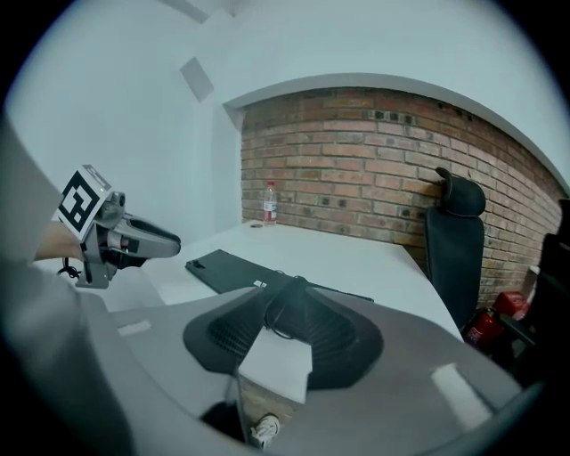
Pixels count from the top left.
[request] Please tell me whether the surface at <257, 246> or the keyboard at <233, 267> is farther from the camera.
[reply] The farther one is the surface at <257, 246>.
